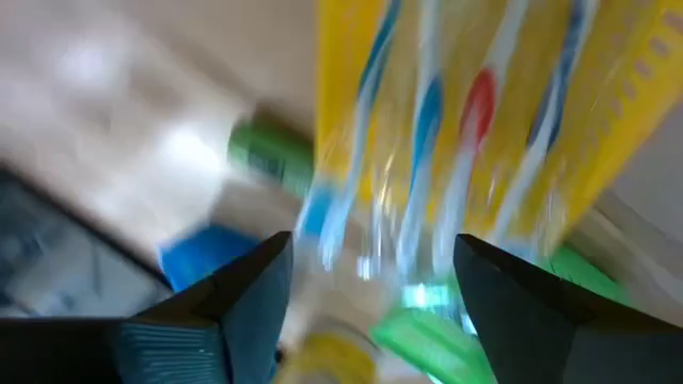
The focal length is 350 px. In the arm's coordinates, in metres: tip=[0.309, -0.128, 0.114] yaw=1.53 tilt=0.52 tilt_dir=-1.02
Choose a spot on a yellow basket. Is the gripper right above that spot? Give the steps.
Yellow basket: at (608, 96)
Going straight down, the gripper lands at: (425, 164)
Error right in the image ≈ 0.060 m
Error up in the image ≈ 0.034 m
Image right, in the arm's axes = (cos(yaw), sin(yaw)) = (cos(1.53), sin(1.53)) = (0.041, 0.999)
Image up, in the arm's axes = (-sin(yaw), cos(yaw)) = (-0.999, 0.041)
Move = error right · image right + error up · image up = 0.060 · (0.041, 0.999) + 0.034 · (-0.999, 0.041) = (-0.032, 0.061) m
New position = tip + move = (0.309, -0.128) + (-0.032, 0.061) = (0.277, -0.067) m
Length of the move = √((-0.032)² + 0.061²) = 0.069 m
Lined up (within 0.02 m)? 0.069 ≥ 0.02, so no
